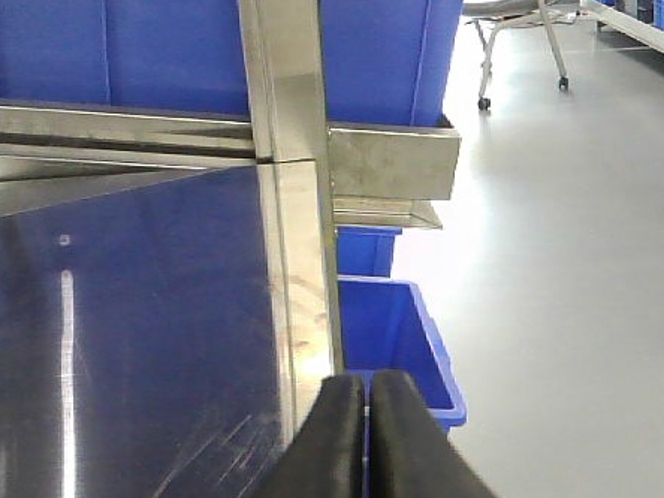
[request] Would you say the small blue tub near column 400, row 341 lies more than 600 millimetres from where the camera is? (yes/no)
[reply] yes
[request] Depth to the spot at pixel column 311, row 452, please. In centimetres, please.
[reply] 9.1 centimetres
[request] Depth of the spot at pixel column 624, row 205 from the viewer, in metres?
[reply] 2.371 metres
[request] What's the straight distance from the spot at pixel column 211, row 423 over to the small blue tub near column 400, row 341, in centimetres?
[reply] 98.6 centimetres
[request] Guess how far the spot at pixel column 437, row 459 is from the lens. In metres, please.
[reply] 0.088 metres
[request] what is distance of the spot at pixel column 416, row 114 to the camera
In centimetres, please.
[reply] 74.7 centimetres
